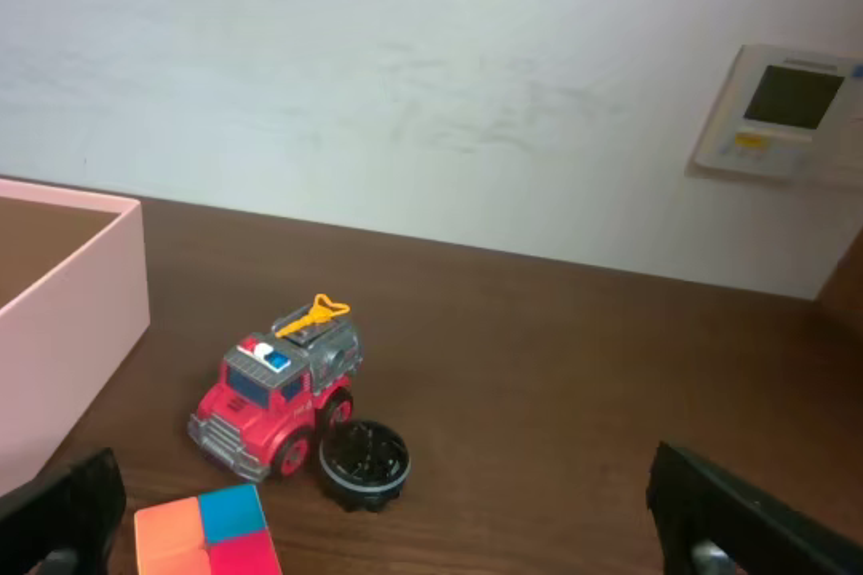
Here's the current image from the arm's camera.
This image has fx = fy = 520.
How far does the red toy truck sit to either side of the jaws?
left 5.0 centimetres

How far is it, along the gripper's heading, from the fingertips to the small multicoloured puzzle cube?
7.4 centimetres

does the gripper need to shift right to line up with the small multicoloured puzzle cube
no

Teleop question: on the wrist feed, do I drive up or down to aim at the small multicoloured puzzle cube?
down

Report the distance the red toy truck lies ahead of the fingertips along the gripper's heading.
14.9 centimetres

